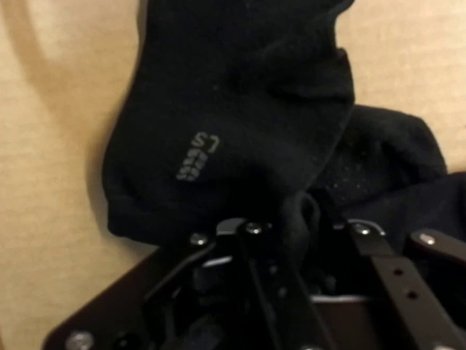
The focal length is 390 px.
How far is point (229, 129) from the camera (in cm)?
15.6
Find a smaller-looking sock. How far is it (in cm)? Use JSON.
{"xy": [388, 158], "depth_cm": 16.1}
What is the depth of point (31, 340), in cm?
20.3
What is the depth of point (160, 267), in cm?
10.5
